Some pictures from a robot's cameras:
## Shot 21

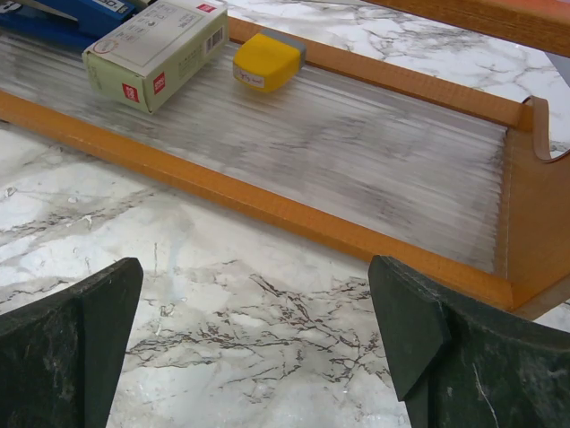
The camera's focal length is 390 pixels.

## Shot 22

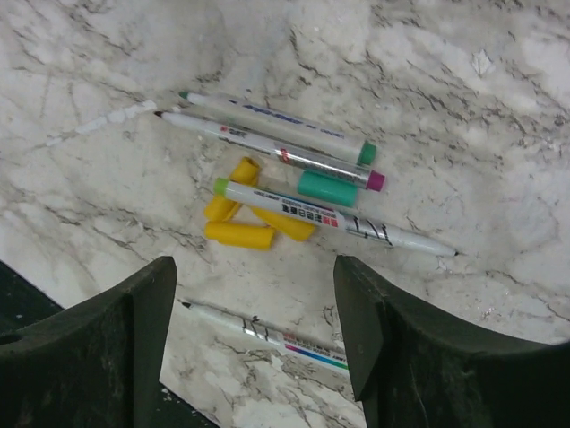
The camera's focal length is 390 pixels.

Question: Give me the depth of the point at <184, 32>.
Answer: 21.3 centimeters

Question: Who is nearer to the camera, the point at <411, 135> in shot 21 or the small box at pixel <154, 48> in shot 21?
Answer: the small box at pixel <154, 48> in shot 21

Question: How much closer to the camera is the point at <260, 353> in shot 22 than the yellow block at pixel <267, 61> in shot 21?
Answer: 4.9 centimeters

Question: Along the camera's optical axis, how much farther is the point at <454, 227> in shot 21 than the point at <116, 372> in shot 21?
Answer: 14.3 centimeters

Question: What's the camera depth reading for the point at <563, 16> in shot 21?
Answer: 10.8 centimeters

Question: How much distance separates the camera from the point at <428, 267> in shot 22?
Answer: 20.8 centimeters

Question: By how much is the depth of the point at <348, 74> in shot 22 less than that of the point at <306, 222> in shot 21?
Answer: 3.1 centimeters

